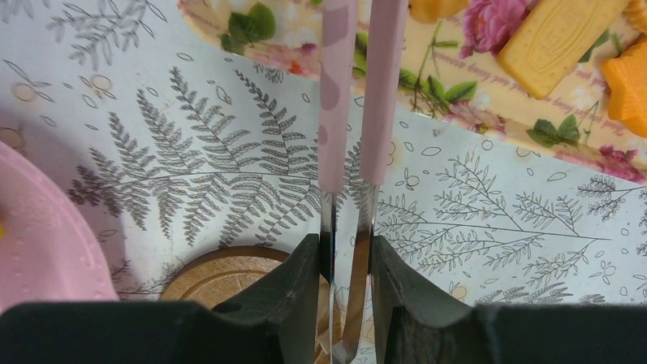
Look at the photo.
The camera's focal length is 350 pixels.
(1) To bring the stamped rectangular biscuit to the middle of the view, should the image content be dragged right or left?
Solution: Left.
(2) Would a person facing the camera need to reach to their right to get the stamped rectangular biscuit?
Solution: No.
